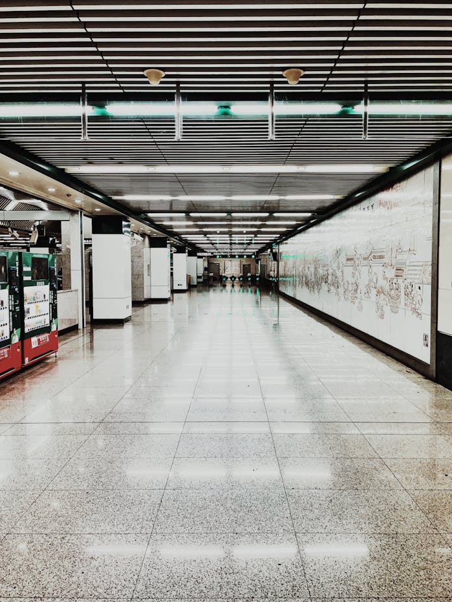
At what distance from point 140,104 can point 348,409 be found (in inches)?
176

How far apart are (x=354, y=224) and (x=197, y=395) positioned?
23.0 ft

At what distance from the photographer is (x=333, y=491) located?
2.96 meters

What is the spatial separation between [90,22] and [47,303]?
5.43 m

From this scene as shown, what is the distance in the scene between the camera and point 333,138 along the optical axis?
18.6 feet

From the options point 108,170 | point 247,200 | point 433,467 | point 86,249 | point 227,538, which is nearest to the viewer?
point 227,538

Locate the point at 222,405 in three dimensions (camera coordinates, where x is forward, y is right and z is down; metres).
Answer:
(4.87, -0.04, 1.31)

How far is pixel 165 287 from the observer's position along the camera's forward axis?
66.8ft

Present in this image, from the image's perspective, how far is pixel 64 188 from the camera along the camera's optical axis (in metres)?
8.35

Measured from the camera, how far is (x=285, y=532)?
2476mm

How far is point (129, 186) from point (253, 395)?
596 cm

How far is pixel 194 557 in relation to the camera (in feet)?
7.43

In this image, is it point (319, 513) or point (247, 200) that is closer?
point (319, 513)

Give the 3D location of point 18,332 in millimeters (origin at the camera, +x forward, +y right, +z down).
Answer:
(6362, -3387, 512)

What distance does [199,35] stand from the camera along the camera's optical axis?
11.1 ft

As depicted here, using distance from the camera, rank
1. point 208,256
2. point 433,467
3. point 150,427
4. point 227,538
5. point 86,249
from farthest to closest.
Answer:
point 208,256, point 86,249, point 150,427, point 433,467, point 227,538

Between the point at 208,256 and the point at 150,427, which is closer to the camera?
the point at 150,427

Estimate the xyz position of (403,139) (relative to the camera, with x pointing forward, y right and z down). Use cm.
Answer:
(568, 262, -238)

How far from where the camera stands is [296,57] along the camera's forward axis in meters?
3.67

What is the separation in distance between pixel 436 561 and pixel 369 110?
14.9 feet

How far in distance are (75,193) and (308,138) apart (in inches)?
220

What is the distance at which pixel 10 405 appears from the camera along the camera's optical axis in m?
4.97
